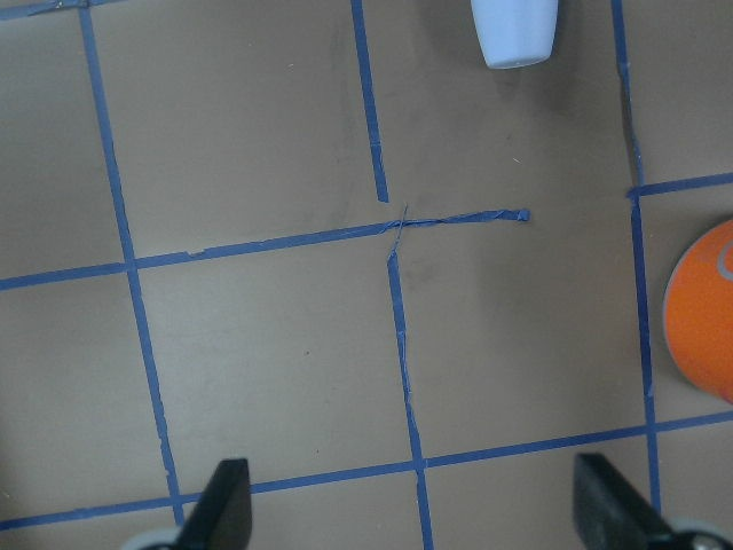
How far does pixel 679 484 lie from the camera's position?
539 mm

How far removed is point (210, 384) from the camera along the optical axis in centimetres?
51.3

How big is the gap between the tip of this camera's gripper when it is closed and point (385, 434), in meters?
0.377

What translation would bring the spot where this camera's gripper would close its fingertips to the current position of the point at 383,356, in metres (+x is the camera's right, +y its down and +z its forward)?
(0.002, 0.020, 0.355)

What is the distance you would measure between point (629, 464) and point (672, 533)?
489 millimetres

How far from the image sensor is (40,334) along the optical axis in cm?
50.3

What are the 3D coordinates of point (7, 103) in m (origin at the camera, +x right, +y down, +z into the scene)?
(-0.326, -0.157, 0.477)

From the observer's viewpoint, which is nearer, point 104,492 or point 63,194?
point 63,194

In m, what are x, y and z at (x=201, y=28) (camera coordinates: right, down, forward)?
(-0.149, -0.223, 0.475)

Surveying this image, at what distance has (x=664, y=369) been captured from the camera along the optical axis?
525 millimetres

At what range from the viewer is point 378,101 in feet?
1.601

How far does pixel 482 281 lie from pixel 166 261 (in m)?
0.299

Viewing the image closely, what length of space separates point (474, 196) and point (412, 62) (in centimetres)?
13.5

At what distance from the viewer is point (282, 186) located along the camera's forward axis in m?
0.494

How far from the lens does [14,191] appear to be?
0.487 meters

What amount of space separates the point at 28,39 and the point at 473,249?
446 mm

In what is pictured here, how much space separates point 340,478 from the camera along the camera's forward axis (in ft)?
1.730

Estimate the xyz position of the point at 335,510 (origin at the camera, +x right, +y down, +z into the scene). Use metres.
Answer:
(-0.033, 0.234, 0.532)

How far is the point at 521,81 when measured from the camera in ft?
1.609

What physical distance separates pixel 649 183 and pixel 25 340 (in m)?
0.611

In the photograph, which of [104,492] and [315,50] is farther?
[104,492]

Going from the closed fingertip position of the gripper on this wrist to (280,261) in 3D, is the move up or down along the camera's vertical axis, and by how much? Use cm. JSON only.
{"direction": "up", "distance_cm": 7.2}

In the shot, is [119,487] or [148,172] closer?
[148,172]

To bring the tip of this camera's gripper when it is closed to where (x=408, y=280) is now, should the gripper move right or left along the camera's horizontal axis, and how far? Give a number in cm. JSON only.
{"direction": "right", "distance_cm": 2.6}

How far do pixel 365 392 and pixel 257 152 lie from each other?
250 mm
